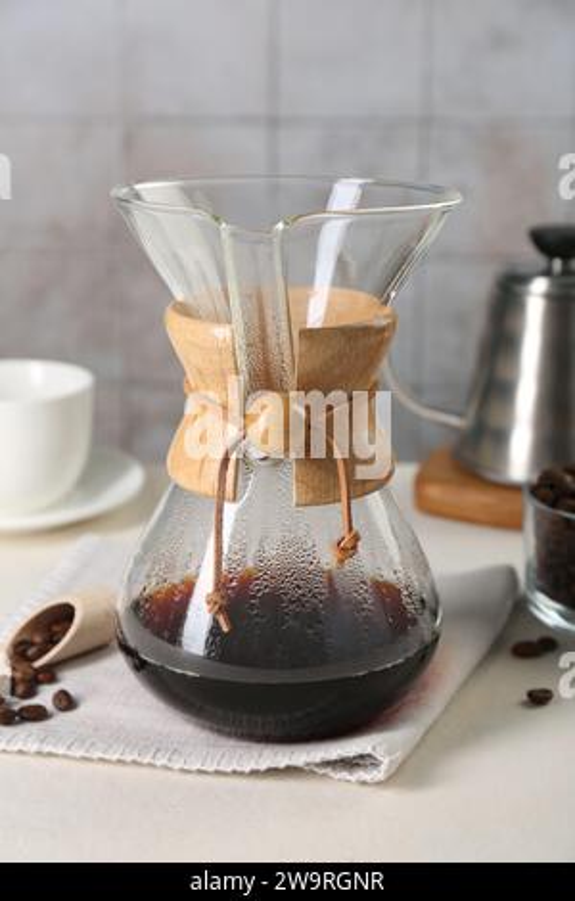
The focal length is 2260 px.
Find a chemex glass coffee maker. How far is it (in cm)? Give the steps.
Location: (255, 468)
Endpoints: (278, 737), (282, 177)
Size in the image = √((282 − 278)² + (737 − 177)²) = 560 px
Actual size ≈ 20.7 cm
Distance from the camera = focal length × actual size / size in the image = 2260 × 20.7 / 560 = 83.5 cm
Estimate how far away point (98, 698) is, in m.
0.891
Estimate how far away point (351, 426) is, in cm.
84.2
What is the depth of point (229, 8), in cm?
142.2
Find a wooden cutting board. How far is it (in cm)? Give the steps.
Location: (464, 493)
Endpoints: (418, 474), (520, 516)
Size in the image = √((520 − 418)² + (516 − 474)²) = 110 px
Actual size ≈ 5.6 cm
Distance from the camera = focal length × actual size / size in the image = 2260 × 5.6 / 110 = 115.1 cm
